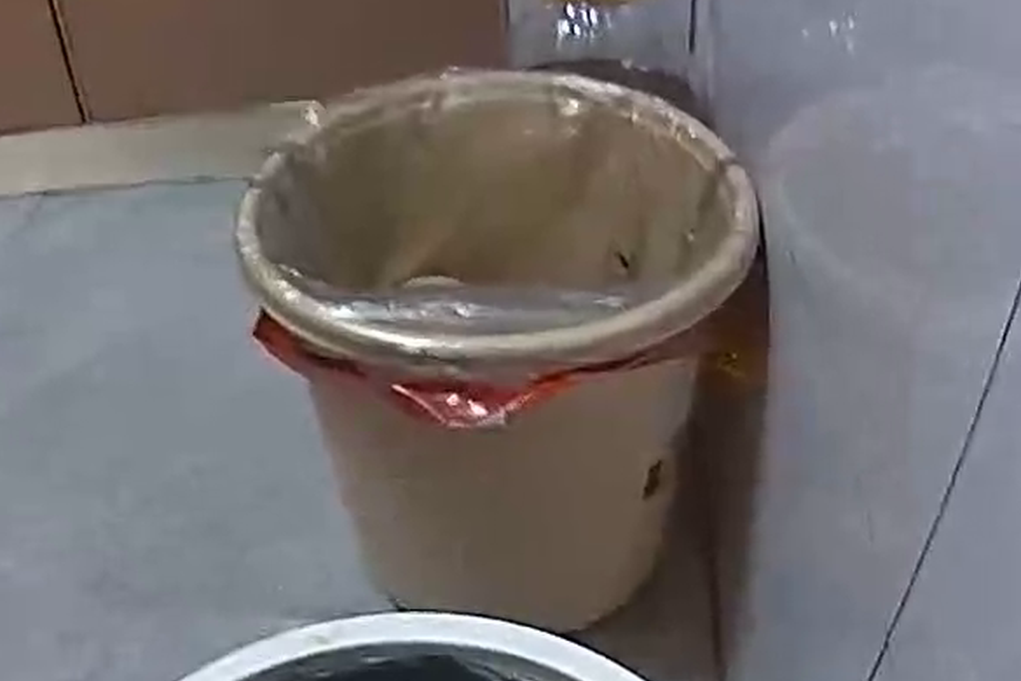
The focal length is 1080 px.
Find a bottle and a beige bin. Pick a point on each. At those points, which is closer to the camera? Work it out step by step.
Bottle: at (608, 18), depth ≈ 65.4 cm
Beige bin: at (550, 327), depth ≈ 47.6 cm
Compare the depths: 47.6 < 65.4
Closer: beige bin
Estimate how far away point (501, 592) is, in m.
0.647
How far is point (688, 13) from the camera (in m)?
0.647
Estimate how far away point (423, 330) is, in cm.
47.7
